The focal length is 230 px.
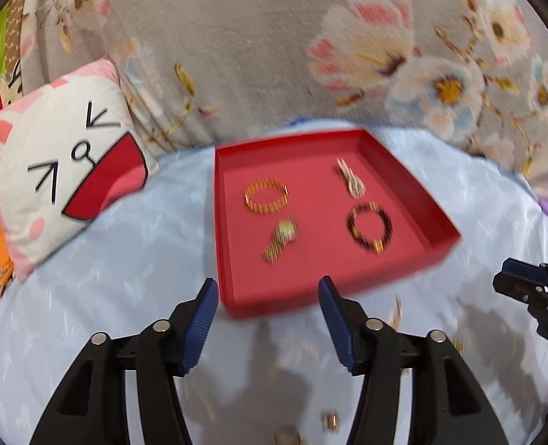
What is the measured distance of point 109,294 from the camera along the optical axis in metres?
0.20

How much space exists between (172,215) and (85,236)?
175mm

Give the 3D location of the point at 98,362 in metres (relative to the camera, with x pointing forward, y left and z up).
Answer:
(0.047, 0.057, -0.046)

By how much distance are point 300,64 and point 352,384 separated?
415 millimetres

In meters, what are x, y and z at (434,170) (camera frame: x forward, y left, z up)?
(0.303, -0.267, 0.085)

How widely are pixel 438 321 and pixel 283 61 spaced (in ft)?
1.34

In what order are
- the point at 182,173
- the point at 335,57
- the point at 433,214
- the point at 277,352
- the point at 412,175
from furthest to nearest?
the point at 182,173 > the point at 335,57 > the point at 412,175 > the point at 433,214 > the point at 277,352

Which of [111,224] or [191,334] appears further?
[111,224]

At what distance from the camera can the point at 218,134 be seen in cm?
41.6

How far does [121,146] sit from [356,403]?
46.8cm

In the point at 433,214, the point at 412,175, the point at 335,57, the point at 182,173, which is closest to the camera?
the point at 433,214

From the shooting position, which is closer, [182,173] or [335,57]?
[335,57]

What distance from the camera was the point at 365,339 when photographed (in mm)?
70

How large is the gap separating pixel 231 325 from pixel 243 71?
14.55 inches

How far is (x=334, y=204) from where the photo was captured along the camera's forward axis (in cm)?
28.5

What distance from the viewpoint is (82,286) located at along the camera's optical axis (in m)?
0.21

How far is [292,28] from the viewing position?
0.25m

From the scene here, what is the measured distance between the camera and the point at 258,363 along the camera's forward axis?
0.522 ft

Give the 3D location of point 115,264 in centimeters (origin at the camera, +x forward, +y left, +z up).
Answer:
(23.9, 20.4, -5.5)

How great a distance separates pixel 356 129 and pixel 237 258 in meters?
0.27

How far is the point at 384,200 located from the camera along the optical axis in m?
0.28

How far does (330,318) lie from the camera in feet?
0.31

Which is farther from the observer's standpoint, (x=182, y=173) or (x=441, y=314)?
(x=182, y=173)
